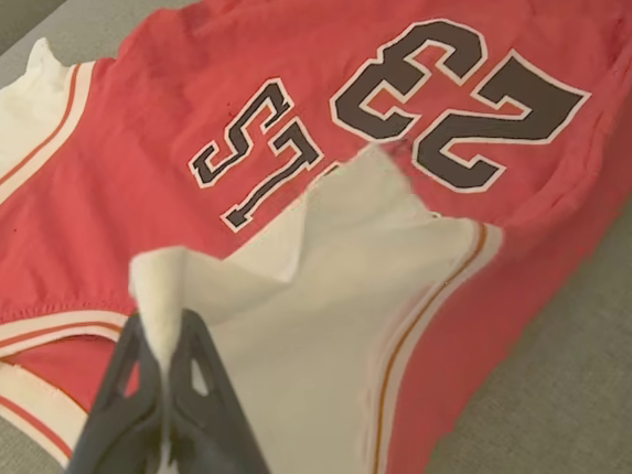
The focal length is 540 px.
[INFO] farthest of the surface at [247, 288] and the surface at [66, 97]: The surface at [66, 97].
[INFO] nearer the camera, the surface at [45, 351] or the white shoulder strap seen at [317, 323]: The white shoulder strap seen at [317, 323].
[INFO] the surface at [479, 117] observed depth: 287 millimeters.
